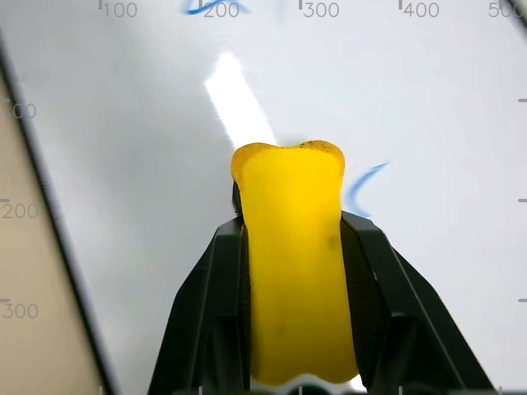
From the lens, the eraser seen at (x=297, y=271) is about 80 millimeters away.
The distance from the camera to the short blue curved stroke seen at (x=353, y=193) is 118 millimeters.
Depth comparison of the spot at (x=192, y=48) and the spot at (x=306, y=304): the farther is the spot at (x=192, y=48).
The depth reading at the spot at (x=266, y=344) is 76 millimeters.
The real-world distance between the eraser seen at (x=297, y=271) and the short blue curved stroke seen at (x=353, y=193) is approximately 49 millimeters.
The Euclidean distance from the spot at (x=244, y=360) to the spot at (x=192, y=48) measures 111 millimeters.
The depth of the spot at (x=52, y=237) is 110 millimeters.
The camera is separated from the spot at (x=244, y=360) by 65 millimeters.
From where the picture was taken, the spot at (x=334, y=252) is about 84 millimeters away.
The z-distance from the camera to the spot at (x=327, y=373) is 75 millimeters.
